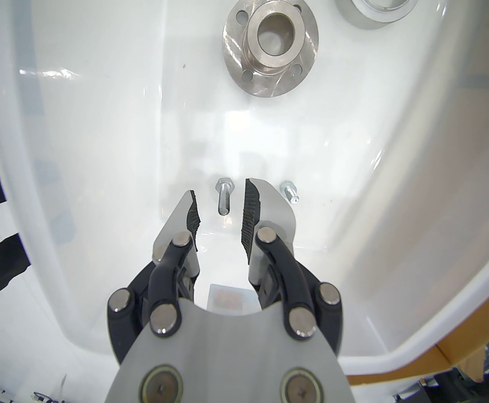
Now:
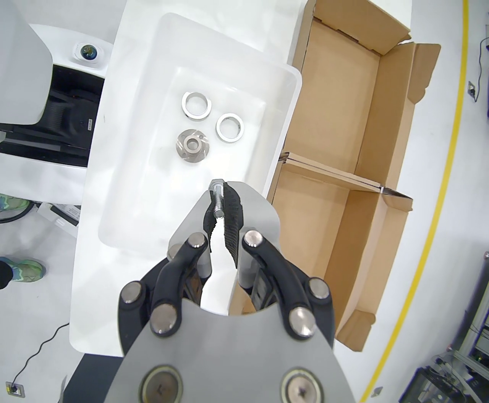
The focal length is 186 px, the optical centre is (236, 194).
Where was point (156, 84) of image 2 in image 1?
out of view
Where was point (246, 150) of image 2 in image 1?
[410, 52]
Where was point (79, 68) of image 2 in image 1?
out of view
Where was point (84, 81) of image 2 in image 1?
out of view
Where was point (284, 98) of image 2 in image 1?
out of view
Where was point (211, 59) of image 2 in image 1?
out of view
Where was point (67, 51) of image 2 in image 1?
out of view
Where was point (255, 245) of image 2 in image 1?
moved
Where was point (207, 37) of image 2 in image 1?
out of view
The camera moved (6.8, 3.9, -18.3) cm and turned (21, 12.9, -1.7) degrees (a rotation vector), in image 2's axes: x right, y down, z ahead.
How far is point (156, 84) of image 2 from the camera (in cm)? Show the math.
Same point in image 1: out of view, so can't triangulate
Depth ≈ 29.2 cm
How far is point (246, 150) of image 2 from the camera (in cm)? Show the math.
Same point in image 1: (410, 52)
Lens distortion: too large to triangulate
Depth ≈ 33.8 cm
